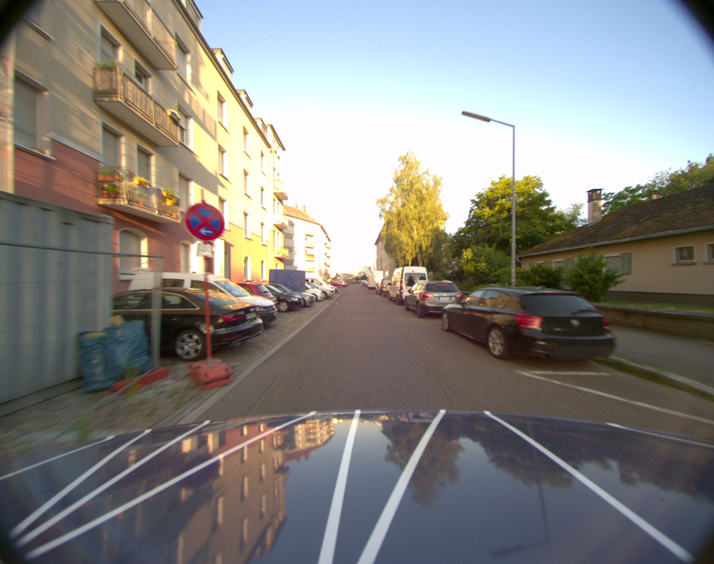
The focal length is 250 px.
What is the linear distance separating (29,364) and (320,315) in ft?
33.1

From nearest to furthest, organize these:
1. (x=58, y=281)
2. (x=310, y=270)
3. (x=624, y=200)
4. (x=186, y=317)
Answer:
(x=58, y=281), (x=186, y=317), (x=624, y=200), (x=310, y=270)

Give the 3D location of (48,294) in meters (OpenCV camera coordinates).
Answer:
(-4.04, 0.12, 3.27)

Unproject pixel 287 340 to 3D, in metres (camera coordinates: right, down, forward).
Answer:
(-2.11, 1.65, 7.46)

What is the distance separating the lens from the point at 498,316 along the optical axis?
4956mm

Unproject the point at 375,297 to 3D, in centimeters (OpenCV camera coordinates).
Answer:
(161, 116, 2397)

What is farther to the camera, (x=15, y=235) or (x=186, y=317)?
(x=186, y=317)

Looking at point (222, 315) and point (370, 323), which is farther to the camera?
point (370, 323)

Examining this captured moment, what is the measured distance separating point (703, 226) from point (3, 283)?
66.2 feet

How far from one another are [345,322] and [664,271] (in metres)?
15.6

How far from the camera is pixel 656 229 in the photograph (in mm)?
12575

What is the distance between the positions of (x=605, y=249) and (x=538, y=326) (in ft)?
53.4

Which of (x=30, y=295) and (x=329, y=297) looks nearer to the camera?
(x=30, y=295)

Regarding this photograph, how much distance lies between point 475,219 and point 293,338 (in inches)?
1280

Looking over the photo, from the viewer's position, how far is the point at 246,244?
20.4 meters

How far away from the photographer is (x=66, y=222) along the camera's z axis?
3442 millimetres

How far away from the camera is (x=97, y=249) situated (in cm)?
389

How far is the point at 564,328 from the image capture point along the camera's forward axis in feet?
12.9

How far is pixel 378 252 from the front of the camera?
76787 millimetres

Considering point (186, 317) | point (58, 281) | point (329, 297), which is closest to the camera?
point (58, 281)

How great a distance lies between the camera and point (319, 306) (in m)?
17.3

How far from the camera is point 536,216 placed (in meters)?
26.8

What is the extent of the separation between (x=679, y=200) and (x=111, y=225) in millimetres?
27797
